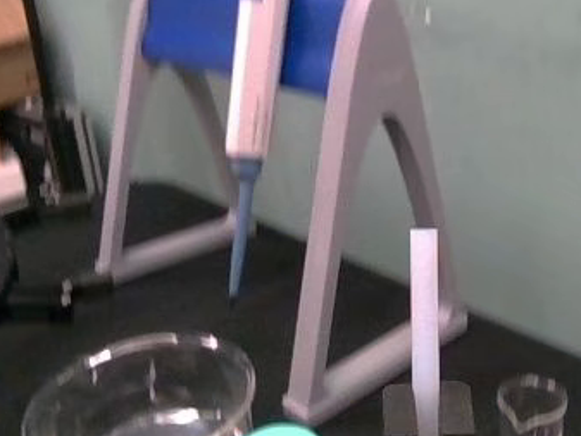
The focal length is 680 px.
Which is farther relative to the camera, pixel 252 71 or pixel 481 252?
pixel 481 252

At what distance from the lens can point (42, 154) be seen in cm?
174.2

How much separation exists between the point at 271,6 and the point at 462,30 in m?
0.42

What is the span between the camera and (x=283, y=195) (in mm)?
1176

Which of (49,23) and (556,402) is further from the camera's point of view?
(49,23)

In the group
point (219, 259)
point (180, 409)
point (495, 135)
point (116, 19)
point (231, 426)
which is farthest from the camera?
point (116, 19)

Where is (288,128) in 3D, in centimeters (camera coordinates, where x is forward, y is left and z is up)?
(110.2, 0.1, 14.6)

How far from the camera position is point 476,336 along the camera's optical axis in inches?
20.54

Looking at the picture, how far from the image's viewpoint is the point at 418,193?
0.47m

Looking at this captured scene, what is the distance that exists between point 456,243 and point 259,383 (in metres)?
0.48

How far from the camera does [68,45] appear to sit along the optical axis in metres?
1.71

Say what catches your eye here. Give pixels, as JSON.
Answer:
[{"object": "rod", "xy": [424, 309]}]

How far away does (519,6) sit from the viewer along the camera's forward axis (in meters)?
0.71

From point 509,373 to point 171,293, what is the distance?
0.30 m

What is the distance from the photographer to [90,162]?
1746mm

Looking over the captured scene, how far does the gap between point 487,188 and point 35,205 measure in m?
0.54

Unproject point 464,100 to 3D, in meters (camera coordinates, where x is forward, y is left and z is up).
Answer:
(0.812, -0.215, 0.145)

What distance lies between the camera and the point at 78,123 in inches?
65.67
